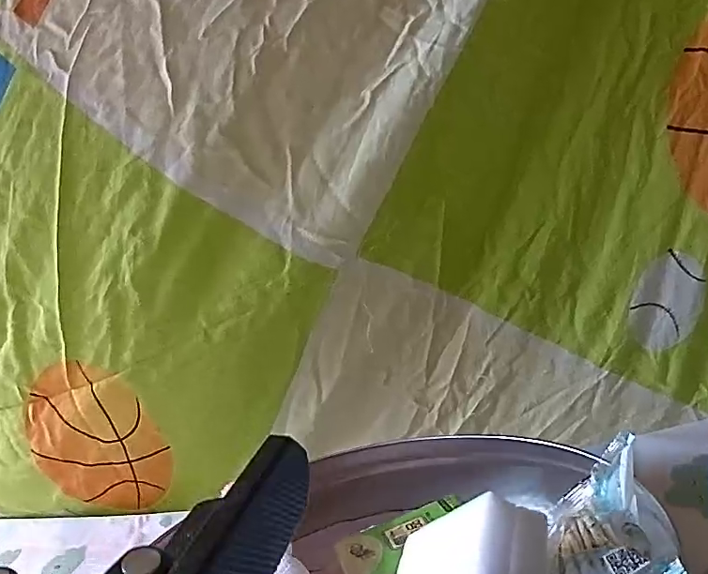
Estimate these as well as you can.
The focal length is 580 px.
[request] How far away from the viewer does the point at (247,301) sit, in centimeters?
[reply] 39.0
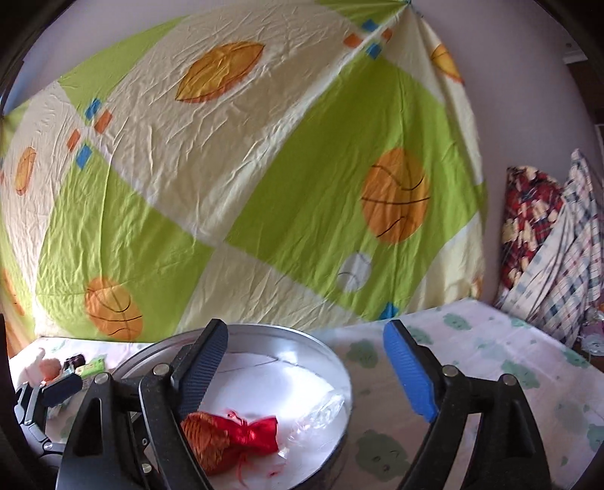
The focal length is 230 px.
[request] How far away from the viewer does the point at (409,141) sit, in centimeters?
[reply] 33.9
